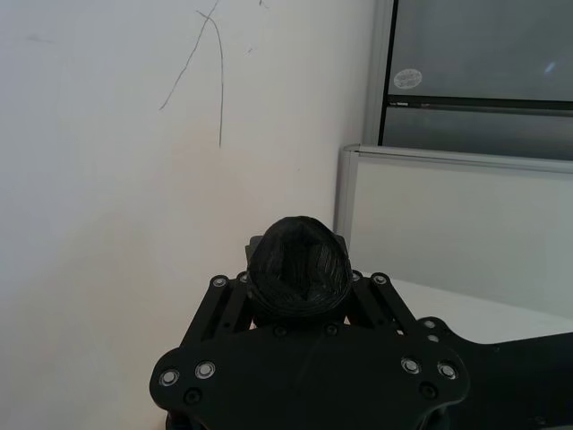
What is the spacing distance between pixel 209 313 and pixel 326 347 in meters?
0.051

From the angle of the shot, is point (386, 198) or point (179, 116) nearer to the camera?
point (179, 116)

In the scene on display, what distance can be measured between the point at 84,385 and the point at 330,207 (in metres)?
0.551

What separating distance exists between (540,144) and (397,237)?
14.31 inches

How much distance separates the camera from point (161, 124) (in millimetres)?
257

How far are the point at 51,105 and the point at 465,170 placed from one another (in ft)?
2.112

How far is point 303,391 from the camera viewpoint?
0.354ft

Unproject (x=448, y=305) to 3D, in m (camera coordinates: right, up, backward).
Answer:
(0.326, -0.177, -0.700)

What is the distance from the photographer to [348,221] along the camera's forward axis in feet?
2.436

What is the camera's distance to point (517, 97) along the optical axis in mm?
728

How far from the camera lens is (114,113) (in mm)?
219

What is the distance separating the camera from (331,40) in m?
0.573

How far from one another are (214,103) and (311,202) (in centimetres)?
31.4

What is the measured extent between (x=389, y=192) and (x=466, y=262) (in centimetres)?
20.1

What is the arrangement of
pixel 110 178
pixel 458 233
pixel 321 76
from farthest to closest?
pixel 458 233 → pixel 321 76 → pixel 110 178

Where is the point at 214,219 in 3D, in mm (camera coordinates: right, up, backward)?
(-69, -3, -341)

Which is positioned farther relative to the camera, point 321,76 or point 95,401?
point 321,76

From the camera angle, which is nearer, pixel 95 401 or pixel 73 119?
pixel 73 119

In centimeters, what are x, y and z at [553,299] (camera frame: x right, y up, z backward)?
(49.7, -15.5, -64.7)

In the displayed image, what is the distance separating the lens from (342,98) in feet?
2.196

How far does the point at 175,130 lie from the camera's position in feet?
0.889

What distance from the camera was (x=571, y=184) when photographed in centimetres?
59.5

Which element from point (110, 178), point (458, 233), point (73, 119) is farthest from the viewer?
point (458, 233)
